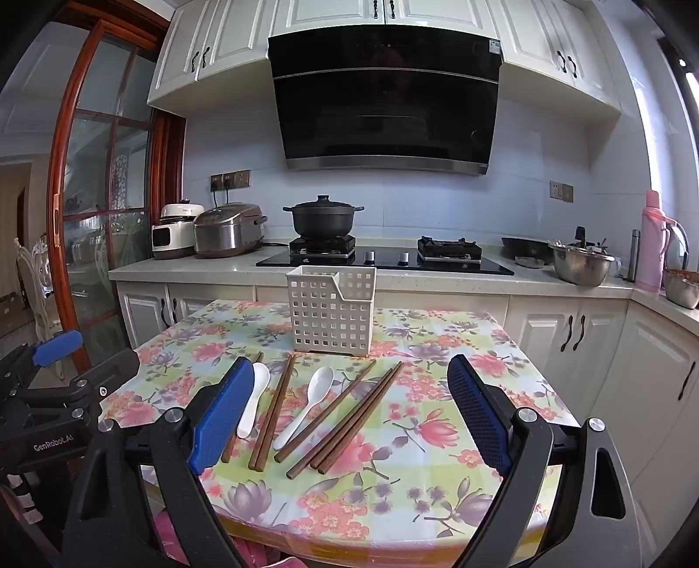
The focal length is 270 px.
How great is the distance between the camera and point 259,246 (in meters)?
1.18

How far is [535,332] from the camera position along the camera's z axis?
0.70m

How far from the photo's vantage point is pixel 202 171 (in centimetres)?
126.6

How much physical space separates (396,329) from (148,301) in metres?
0.94

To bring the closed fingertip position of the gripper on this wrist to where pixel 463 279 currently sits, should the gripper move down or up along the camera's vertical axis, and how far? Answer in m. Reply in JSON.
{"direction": "up", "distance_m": 0.061}

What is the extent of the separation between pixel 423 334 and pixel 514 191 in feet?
3.36

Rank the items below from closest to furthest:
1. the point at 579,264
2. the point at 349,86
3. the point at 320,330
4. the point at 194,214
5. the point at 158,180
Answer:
the point at 320,330 < the point at 579,264 < the point at 349,86 < the point at 194,214 < the point at 158,180

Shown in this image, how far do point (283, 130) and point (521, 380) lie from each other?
119.4cm

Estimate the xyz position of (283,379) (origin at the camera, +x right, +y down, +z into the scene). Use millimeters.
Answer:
(-105, 141, 396)

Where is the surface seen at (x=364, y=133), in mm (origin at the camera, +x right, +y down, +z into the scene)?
(55, -641, 983)

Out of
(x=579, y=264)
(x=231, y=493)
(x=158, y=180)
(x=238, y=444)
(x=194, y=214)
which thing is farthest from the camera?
(x=158, y=180)

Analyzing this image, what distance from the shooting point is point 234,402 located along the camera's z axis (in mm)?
90

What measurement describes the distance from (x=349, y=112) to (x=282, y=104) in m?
0.28

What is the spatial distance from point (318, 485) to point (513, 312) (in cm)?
70.7

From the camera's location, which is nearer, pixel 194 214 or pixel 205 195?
pixel 194 214

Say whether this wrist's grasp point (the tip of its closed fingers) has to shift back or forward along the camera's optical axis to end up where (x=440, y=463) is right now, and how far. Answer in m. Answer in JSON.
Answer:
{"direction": "forward", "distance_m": 0.110}

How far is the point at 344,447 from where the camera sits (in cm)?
26.8

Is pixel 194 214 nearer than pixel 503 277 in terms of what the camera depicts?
No

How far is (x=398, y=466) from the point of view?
242mm

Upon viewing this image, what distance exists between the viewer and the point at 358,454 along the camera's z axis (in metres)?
0.26

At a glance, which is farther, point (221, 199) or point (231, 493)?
point (221, 199)

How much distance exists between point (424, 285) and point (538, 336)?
441 mm

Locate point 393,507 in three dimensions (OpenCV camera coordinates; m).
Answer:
(0.040, 0.207, 0.191)

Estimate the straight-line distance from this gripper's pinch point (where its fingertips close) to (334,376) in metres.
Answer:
0.31

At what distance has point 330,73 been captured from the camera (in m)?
0.79

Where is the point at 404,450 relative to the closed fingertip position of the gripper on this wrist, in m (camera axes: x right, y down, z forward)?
(0.059, 0.148, 0.136)

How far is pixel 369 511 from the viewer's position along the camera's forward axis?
18.8cm
